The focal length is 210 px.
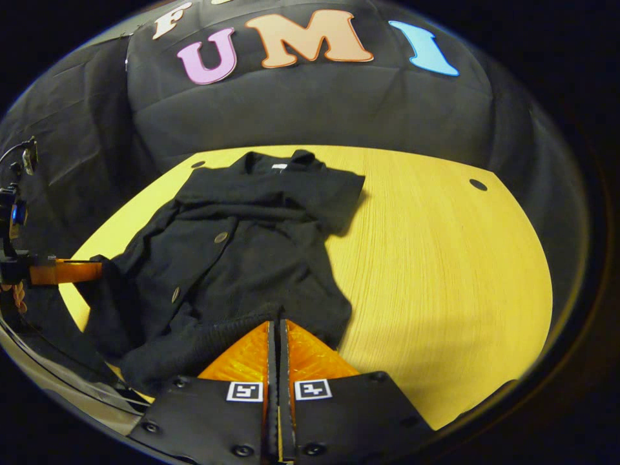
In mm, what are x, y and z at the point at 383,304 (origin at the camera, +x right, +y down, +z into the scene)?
(86, 88, 218)

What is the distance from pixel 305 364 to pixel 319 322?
11.9 centimetres

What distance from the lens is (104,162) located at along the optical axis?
0.603 meters

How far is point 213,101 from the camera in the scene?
1.904 feet

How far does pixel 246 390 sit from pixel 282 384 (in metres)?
0.017

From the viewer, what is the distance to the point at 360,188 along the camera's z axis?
359 mm

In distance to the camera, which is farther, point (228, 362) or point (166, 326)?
point (166, 326)

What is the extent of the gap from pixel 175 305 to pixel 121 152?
40.83 inches

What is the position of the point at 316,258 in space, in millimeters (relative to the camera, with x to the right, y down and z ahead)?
(9, 35, 256)

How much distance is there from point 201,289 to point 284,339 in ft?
0.540

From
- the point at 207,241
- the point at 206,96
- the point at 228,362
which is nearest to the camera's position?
the point at 228,362

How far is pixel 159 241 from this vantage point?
28.3 cm

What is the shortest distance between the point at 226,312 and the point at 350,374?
0.174 metres

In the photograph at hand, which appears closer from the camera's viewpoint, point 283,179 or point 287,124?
point 283,179

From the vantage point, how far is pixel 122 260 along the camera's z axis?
0.240 metres

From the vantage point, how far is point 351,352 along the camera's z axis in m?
0.178

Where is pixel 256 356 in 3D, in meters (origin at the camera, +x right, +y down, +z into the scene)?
(-0.024, 0.068, 0.084)

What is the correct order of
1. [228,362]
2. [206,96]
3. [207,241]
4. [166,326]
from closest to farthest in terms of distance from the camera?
[228,362] < [166,326] < [207,241] < [206,96]

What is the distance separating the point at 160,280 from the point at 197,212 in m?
0.148

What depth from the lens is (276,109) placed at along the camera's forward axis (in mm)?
600

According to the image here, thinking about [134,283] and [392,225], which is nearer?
[134,283]

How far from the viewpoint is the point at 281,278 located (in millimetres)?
239

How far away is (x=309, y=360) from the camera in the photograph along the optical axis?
0.276ft
